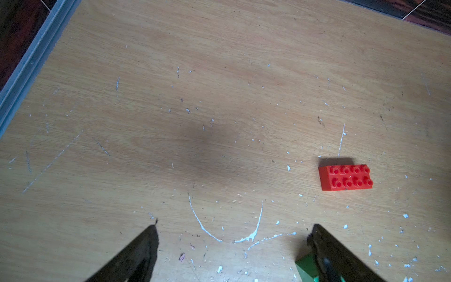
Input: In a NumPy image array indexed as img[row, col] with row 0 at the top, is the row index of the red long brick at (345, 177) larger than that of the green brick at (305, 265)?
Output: No.
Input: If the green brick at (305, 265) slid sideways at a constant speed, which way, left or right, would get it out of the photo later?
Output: Left.
